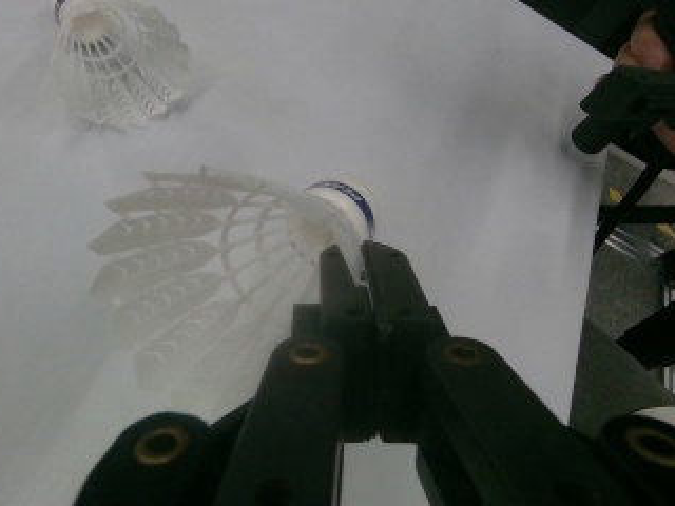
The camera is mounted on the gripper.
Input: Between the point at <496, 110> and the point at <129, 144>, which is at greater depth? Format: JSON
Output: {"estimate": "point at <496, 110>"}
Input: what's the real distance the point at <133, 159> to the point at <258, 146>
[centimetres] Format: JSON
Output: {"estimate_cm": 6.6}
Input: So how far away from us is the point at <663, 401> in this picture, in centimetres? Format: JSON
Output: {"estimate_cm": 42.3}
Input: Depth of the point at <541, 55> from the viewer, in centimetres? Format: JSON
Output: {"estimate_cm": 38.2}
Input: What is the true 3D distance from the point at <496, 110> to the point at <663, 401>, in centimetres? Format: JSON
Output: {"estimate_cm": 30.9}
